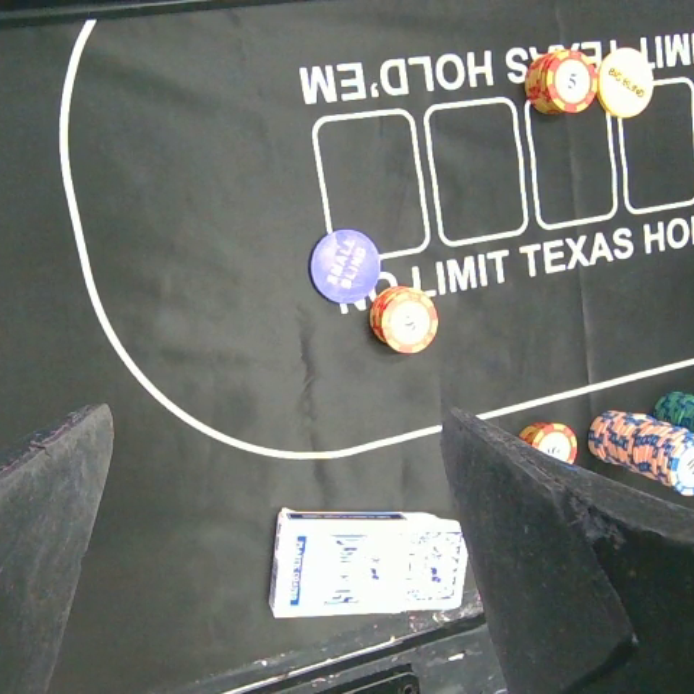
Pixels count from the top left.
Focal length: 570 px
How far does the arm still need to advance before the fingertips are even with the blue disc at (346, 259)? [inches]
~7.9 inches
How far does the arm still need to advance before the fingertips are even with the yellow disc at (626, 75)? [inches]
~13.0 inches
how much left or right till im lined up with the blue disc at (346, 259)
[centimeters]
4.2 centimeters right
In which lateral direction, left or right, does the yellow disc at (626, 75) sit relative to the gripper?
Right
